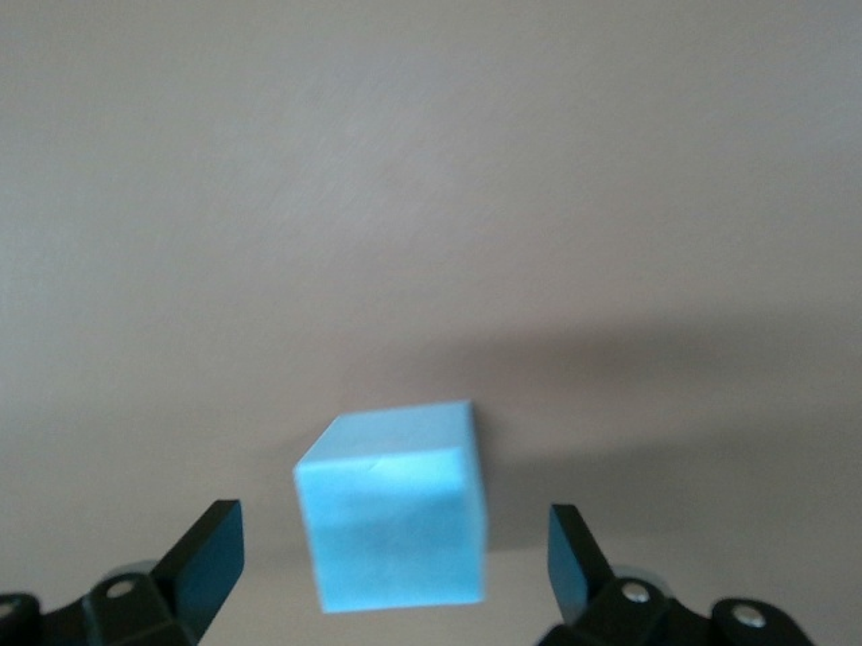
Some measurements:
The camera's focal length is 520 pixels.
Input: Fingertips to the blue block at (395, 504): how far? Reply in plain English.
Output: Distance from the claw tips to the blue block at (395, 504) is estimated at 1.2 centimetres.
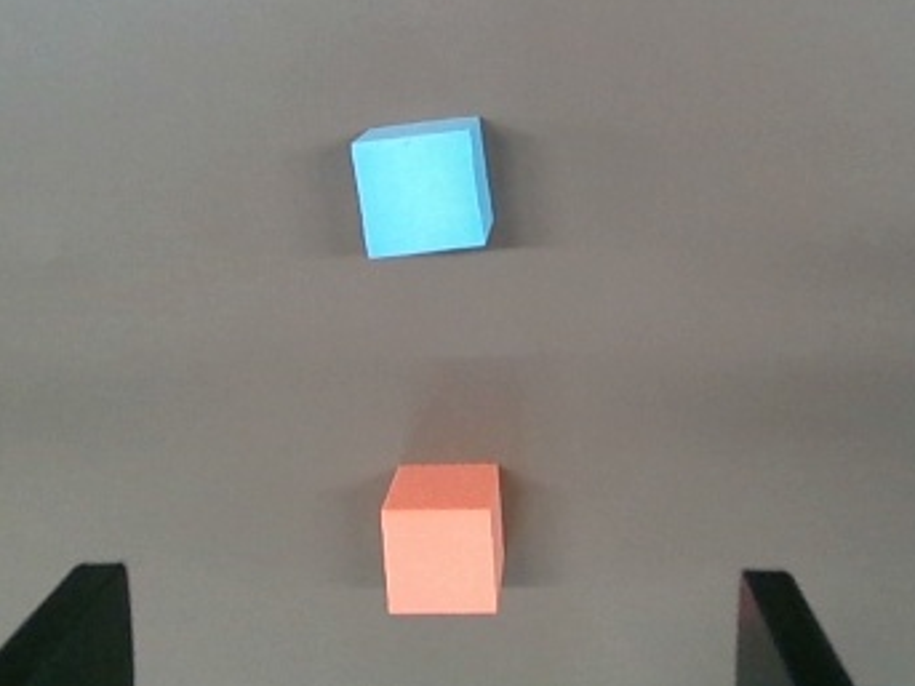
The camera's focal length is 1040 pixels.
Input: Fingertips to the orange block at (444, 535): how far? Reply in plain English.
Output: Distance from the claw tips to the orange block at (444, 535) is estimated at 41.6 centimetres.
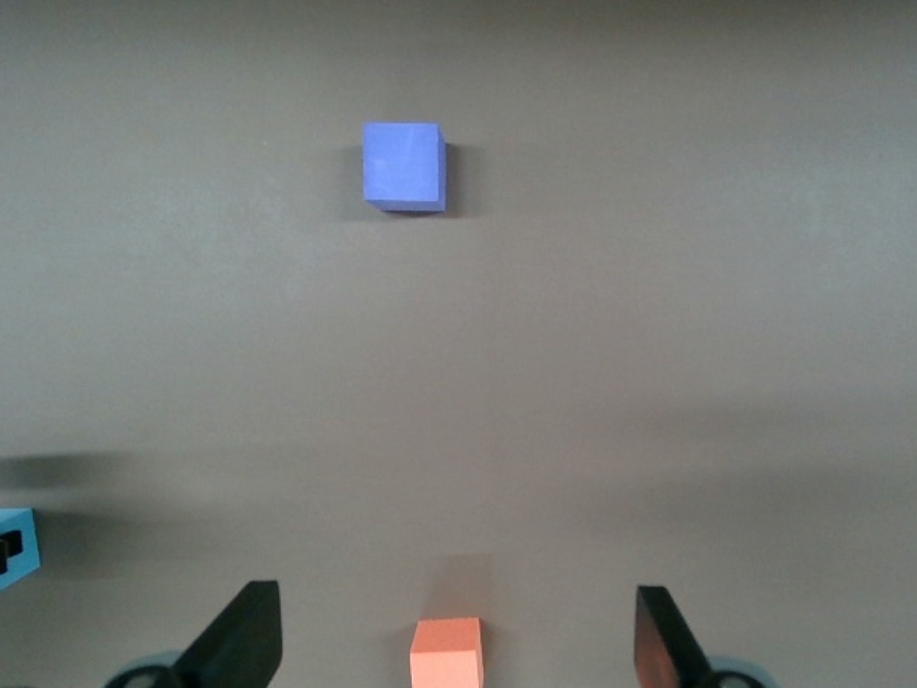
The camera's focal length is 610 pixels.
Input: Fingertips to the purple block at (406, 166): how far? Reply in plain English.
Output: Distance from the claw tips to the purple block at (406, 166) is estimated at 39.0 centimetres.
